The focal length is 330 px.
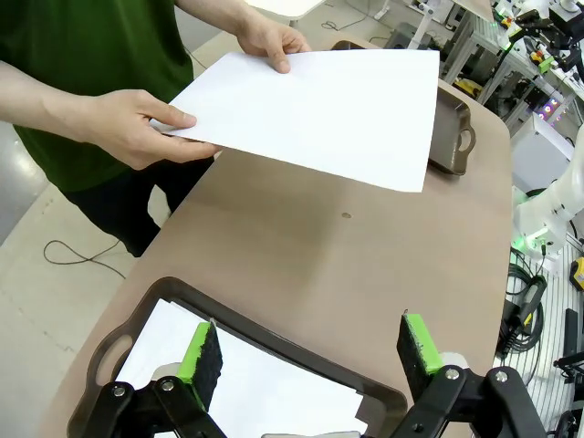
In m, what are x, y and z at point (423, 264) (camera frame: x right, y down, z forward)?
(0.222, 0.054, 0.535)

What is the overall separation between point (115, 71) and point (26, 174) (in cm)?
162.0

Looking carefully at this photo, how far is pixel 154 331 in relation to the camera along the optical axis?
401 millimetres

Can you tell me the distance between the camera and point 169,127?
0.332m

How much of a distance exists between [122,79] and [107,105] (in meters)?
0.162

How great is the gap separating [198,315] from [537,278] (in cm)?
81.4

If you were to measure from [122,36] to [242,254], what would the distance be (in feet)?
1.178

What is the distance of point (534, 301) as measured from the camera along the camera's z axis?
0.659 m

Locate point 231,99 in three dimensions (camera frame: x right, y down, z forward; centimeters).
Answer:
(-7.4, -15.6, 35.8)

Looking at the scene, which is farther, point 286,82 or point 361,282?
point 361,282

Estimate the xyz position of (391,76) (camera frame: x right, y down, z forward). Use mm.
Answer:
(108, -176, 332)

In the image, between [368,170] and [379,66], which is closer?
[368,170]

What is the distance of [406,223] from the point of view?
56.5cm

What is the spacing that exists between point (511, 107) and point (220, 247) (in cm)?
234.7

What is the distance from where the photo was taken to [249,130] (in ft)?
1.038

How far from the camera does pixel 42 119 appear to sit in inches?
10.89

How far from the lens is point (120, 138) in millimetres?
289

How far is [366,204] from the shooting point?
0.563 meters

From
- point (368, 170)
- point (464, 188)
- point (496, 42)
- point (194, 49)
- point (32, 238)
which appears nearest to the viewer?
point (368, 170)

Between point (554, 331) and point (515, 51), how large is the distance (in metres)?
1.739

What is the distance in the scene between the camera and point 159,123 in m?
0.337

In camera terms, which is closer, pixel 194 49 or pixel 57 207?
pixel 57 207

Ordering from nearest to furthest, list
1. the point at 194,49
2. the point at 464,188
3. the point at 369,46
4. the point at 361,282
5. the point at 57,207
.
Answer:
1. the point at 361,282
2. the point at 464,188
3. the point at 369,46
4. the point at 57,207
5. the point at 194,49
